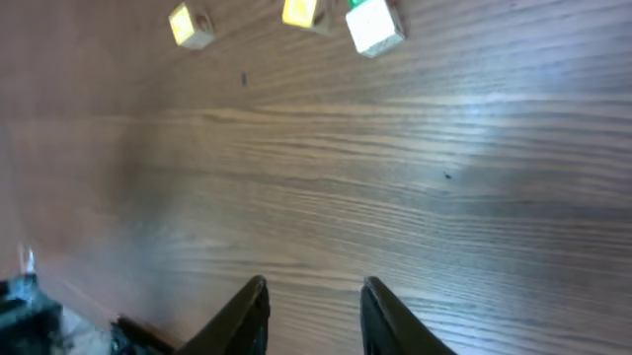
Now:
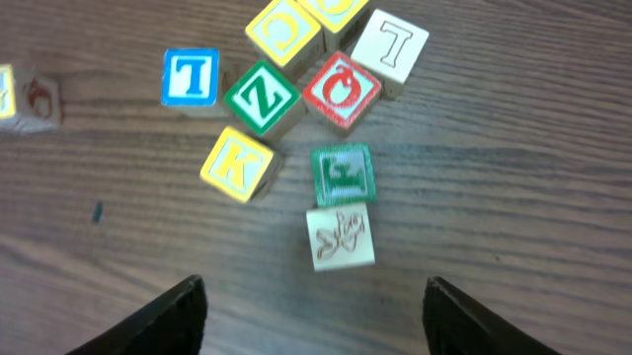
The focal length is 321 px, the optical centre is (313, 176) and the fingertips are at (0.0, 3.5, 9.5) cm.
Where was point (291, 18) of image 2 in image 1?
out of view
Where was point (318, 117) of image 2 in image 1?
out of view
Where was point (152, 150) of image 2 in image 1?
[262, 30]
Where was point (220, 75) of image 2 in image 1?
out of view
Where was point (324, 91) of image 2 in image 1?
out of view
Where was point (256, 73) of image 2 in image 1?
out of view
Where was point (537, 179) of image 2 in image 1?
out of view
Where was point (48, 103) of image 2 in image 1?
[206, 23]
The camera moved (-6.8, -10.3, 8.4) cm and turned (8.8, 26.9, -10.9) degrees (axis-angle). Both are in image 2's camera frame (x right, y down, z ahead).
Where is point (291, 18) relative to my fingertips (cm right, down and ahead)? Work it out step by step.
In image 1: out of view, so can't triangulate
Depth ≈ 16.4 cm
Right of the camera = (x − centre x) × depth / focal length = (291 − 313) × 16.4 / 321 = -1.1 cm
Down from the camera = (y − centre y) × depth / focal length = (18 − 176) × 16.4 / 321 = -8.1 cm
Offset = (right, down, depth) − fingertips = (-1.1, -8.1, 16.4) − (0.0, 3.5, 9.5) = (-1.1, -11.6, 6.9) cm
Between the fingers? no
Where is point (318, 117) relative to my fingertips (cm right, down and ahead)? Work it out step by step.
In image 1: out of view, so can't triangulate
Depth ≈ 18.0 cm
Right of the camera = (x − centre x) × depth / focal length = (318 − 313) × 18.0 / 321 = 0.3 cm
Down from the camera = (y − centre y) × depth / focal length = (117 − 176) × 18.0 / 321 = -3.3 cm
Offset = (right, down, depth) − fingertips = (0.3, -3.3, 18.0) − (0.0, 3.5, 9.5) = (0.3, -6.8, 8.5) cm
Between the fingers? no
